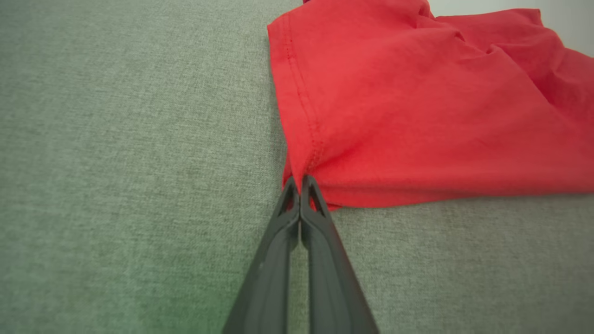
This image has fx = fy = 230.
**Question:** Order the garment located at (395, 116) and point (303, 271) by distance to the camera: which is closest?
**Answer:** point (303, 271)

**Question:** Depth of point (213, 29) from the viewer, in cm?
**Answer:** 16.8

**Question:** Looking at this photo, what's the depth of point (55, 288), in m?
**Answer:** 0.080

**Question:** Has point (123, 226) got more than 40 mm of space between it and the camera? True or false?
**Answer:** True

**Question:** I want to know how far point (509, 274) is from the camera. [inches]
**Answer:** 4.6

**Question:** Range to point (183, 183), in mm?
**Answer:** 105

